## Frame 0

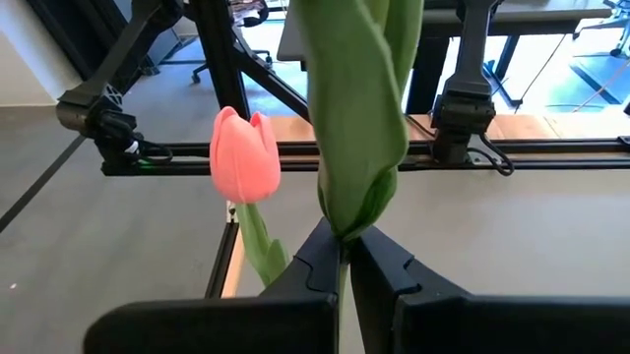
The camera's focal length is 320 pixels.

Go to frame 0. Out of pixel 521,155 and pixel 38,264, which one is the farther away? pixel 38,264
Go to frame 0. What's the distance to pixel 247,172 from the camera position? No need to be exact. 16 centimeters
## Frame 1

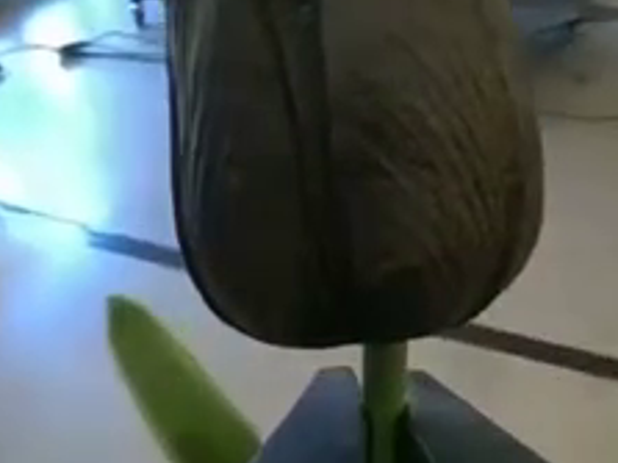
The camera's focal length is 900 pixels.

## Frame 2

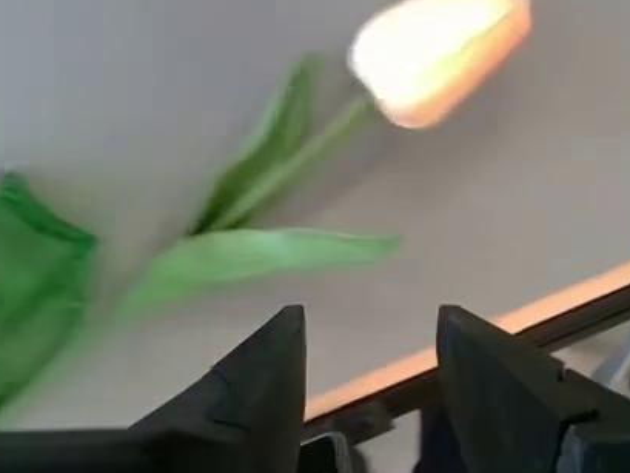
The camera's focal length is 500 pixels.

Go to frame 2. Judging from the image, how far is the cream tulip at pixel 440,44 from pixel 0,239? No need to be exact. 15 centimeters
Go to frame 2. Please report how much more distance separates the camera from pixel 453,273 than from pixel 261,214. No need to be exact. 3 centimeters
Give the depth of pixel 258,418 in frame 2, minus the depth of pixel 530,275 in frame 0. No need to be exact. -36 centimeters
